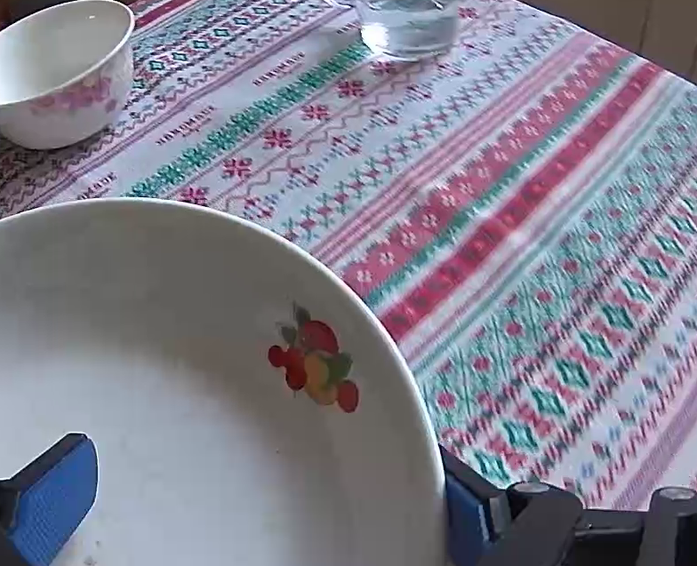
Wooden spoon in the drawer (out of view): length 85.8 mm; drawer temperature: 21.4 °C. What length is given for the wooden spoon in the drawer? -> The wooden spoon's length is given as 85.8 mm.
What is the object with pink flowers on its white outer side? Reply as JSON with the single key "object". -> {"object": "bowl"}
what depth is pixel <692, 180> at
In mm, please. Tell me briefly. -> Its depth is about 309 mm.
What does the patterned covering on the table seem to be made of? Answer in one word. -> Fabric
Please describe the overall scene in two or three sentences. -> A table is covered with a cloth striped in red, green and white patterns. A large pale dish with a painted fruit design sits in front, held at its rim by a dark gripper with blue pads. Farther back are a smaller flowered bowl and a clear glass container.
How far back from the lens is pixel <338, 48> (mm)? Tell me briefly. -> 395 mm, roughly.
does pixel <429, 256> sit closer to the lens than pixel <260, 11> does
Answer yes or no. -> Yes
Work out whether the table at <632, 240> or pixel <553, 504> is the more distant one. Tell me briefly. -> The table at <632, 240> is further.
